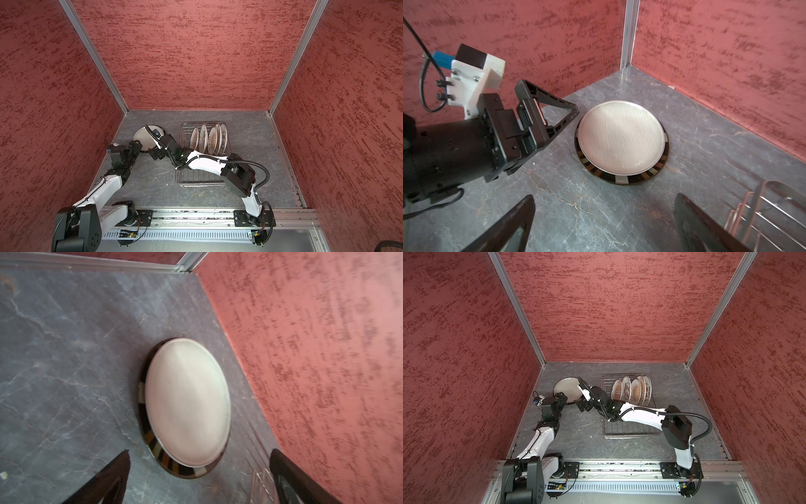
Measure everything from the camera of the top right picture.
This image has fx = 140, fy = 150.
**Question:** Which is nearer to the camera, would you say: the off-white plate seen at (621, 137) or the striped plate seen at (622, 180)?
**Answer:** The striped plate.

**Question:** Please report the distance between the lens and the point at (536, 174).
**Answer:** Roughly 310 millimetres.

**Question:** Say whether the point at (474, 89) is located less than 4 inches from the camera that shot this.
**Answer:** No.

